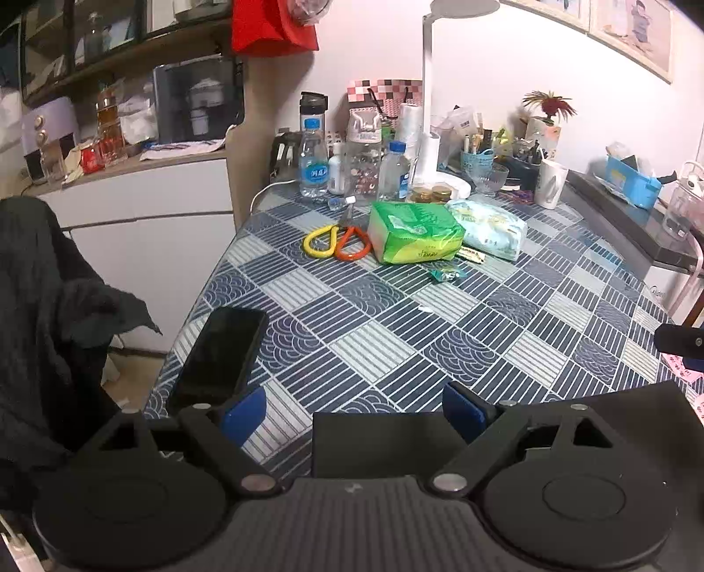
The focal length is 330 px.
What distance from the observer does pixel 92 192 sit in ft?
2.23

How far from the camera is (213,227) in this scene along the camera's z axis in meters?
0.77

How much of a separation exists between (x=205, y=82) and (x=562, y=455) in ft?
3.05

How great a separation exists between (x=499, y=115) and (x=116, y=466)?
1203 mm

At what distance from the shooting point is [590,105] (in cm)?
77.9

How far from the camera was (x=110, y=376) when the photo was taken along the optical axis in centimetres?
110.1

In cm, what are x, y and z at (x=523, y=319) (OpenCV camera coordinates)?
(24.0, 1.6, 42.0)

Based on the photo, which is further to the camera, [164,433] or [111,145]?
[111,145]

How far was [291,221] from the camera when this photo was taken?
60.2cm

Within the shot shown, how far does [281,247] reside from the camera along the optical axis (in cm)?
52.9

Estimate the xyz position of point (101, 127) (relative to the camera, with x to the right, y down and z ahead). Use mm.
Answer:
(-729, -524, 625)

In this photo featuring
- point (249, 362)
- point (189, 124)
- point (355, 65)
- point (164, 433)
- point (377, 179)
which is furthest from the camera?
point (355, 65)

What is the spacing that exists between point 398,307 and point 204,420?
36.0cm

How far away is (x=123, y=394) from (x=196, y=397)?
3.675 feet

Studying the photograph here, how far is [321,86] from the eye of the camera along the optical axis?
2.824ft

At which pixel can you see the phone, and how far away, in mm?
(219,354), 342 mm

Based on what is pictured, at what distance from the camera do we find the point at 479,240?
53.5 centimetres
